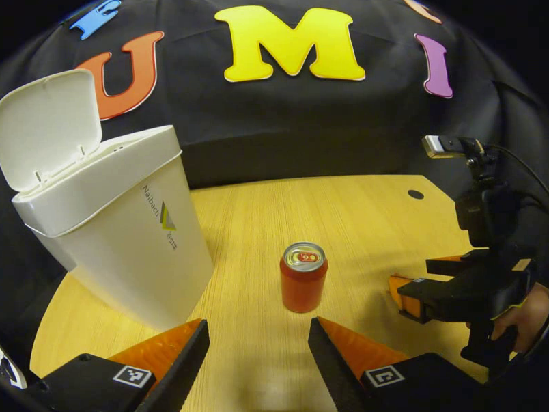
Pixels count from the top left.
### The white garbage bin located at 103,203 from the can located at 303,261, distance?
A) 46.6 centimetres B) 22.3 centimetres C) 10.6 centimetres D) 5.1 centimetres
B

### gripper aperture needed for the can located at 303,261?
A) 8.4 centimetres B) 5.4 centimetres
B

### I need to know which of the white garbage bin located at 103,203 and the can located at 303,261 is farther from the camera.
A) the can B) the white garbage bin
A

